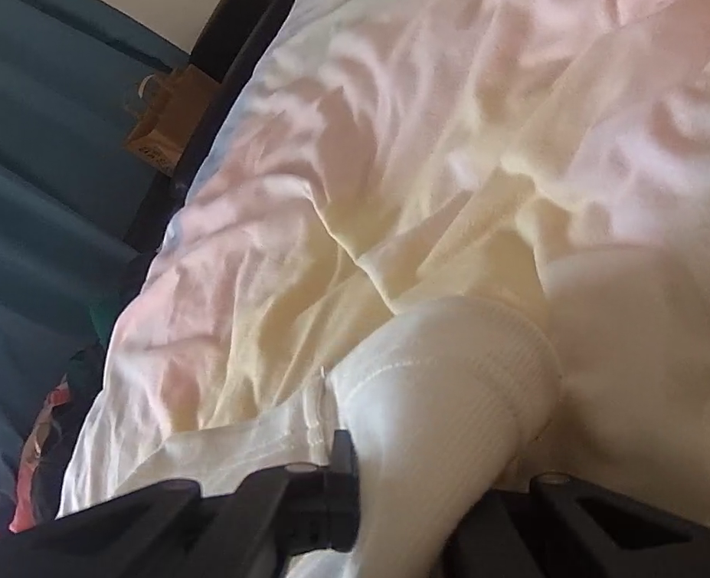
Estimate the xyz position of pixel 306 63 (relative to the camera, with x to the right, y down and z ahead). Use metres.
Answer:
(-0.044, -0.204, 0.489)

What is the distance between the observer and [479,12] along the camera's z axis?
0.853 feet

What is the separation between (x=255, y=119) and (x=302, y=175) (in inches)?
8.94

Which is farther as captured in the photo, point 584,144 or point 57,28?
point 57,28

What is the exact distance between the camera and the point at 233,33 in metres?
1.425

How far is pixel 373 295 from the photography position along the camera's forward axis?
0.772 feet

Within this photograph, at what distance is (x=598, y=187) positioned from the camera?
0.145m

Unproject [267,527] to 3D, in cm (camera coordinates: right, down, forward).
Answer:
(-1.2, 3.3, 7.5)

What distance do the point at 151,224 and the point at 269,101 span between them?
1193 millimetres

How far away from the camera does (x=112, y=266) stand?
153.1cm

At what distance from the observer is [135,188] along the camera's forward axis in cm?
161.6

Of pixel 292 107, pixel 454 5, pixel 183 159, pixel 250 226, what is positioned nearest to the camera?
pixel 454 5

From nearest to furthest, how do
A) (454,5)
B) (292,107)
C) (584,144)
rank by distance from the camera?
(584,144) → (454,5) → (292,107)

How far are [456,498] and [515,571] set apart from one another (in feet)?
0.072

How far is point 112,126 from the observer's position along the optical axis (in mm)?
1600

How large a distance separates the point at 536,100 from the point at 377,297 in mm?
101

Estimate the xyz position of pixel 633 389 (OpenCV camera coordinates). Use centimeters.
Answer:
(5.9, 2.1, 10.9)

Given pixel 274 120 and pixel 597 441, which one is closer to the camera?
pixel 597 441

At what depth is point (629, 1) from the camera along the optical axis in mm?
170

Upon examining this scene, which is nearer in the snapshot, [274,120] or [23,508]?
[274,120]

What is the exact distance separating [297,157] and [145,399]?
0.212 metres

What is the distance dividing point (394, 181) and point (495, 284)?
0.119m

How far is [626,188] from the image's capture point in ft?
0.430
